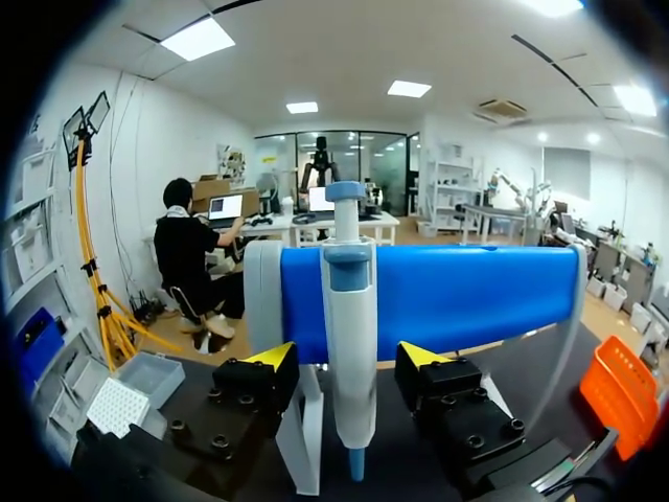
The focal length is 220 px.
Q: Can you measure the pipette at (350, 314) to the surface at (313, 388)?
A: ~0.7 ft
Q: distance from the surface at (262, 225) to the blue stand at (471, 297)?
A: Close to 5.2 ft.
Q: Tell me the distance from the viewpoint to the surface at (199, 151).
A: It's 8.5 ft away.
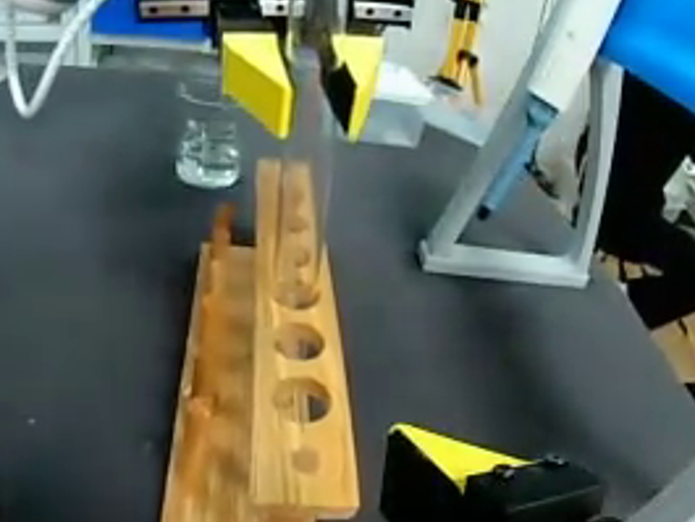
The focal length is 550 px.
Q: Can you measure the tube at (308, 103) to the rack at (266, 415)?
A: ~0.4 ft
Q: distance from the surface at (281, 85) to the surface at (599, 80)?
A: Close to 1.0 ft.
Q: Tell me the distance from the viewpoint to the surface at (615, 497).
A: It's 0.9 ft away.
